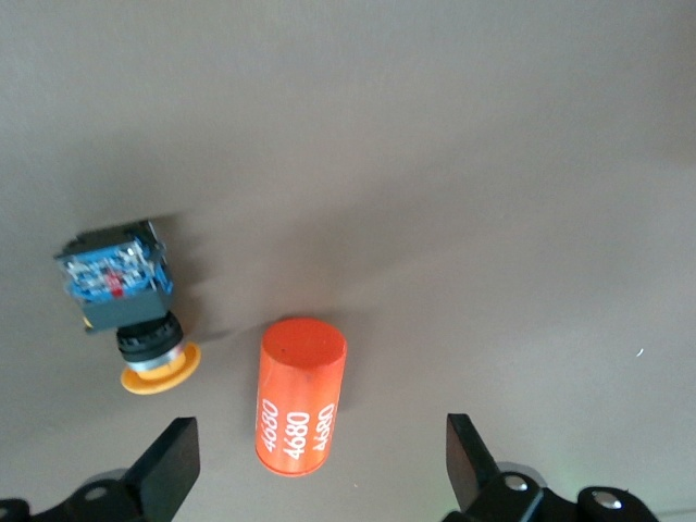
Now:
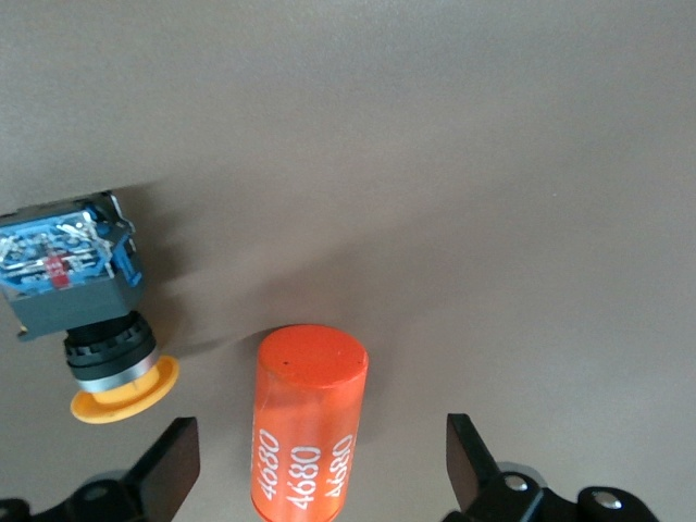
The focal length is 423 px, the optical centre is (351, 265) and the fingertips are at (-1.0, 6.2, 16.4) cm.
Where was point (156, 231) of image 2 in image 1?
[182, 248]
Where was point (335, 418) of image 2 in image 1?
[320, 391]
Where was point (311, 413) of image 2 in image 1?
[302, 388]
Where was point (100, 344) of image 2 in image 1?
[145, 336]
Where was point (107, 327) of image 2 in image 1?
[149, 324]
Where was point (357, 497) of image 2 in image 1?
[338, 450]
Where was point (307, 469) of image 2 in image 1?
[299, 429]
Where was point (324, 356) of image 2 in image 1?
[313, 344]
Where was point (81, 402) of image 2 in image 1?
[129, 378]
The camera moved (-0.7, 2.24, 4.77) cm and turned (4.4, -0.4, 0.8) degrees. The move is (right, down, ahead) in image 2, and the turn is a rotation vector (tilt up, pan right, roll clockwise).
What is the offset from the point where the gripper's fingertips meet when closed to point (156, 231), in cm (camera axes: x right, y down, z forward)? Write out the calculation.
Match in image 1: (182, 248)
Lens distortion: small
With the camera's turn undone = (182, 248) rotated by (-4.4, 0.4, -0.8) degrees = (185, 283)
Disparity in y = 283 - 231 = 52 px
Pixels from centre = 283 - 265 = 18 px
Depth = (focal length × move down - pixels from centre × move ahead) / disparity = (423 × 2.24 - 18 × 4.77) / 52 = (947.52 - 85.86) / 52 = 861.66 / 52 = 16.6 cm
Right of the camera = (x - centre x) × depth / focal length = (156 - 351) × 16.6 / 423 = -7.7 cm
Down from the camera = (y - centre y) × depth / focal length = (231 - 265) × 16.6 / 423 = -1.3 cm
From the fingertips = (right, down, depth) - fingertips = (-7.7, -1.3, 16.6) - (-1.0, 6.2, 16.4) = (-6.7, -7.5, 0.2) cm
Between the fingers? no
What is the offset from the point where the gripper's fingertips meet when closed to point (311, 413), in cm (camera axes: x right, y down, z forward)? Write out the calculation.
Match in image 1: (302, 388)
Lens distortion: small
With the camera's turn undone = (302, 388) rotated by (-4.4, 0.4, -0.8) degrees = (306, 425)
Disparity in y = 425 - 413 = 12 px
Pixels from centre = 425 - 265 = 160 px
Depth = (focal length × move down - pixels from centre × move ahead) / disparity = (423 × 2.24 - 160 × 4.77) / 12 = (947.52 - 763.2) / 12 = 184.32 / 12 = 15.4 cm
Right of the camera = (x - centre x) × depth / focal length = (311 - 351) × 15.4 / 423 = -1.5 cm
Down from the camera = (y - centre y) × depth / focal length = (413 - 265) × 15.4 / 423 = 5.4 cm
From the fingertips = (right, down, depth) - fingertips = (-1.5, 5.4, 15.4) - (-1.0, 6.2, 16.4) = (-0.5, -0.8, -1.0) cm
Between the fingers? yes
